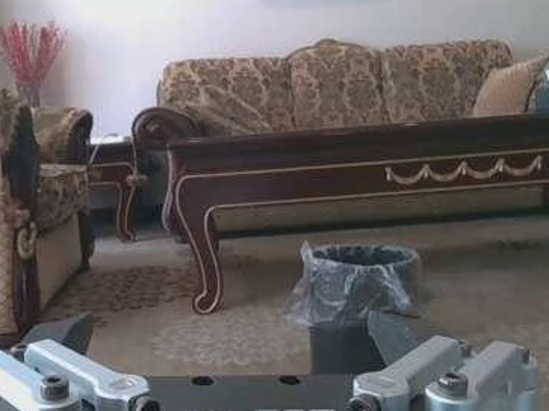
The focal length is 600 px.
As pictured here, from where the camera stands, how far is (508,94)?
3210 millimetres

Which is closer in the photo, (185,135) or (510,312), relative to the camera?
(510,312)

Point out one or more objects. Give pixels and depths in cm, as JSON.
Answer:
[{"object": "bin", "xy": [357, 287], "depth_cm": 111.0}, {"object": "table", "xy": [397, 163], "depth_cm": 175.2}]

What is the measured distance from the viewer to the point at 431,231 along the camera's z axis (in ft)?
9.22

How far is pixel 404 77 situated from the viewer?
3.50 meters

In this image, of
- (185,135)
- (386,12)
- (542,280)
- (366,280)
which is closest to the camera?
(366,280)

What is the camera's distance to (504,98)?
10.603ft

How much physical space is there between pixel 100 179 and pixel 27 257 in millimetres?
1367

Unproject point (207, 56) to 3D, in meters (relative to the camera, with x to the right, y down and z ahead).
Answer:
(-0.416, -0.925, 3.655)

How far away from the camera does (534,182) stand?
1.80 m

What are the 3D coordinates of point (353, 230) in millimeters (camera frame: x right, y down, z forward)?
(373, 120, 2965)

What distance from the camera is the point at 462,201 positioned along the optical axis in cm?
289.0

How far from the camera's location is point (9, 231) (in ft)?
4.77

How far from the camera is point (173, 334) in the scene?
5.131 feet

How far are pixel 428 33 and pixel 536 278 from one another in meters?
2.26

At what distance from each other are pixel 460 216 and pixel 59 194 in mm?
2023

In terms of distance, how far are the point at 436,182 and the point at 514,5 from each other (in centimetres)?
259.3

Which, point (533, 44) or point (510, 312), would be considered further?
point (533, 44)
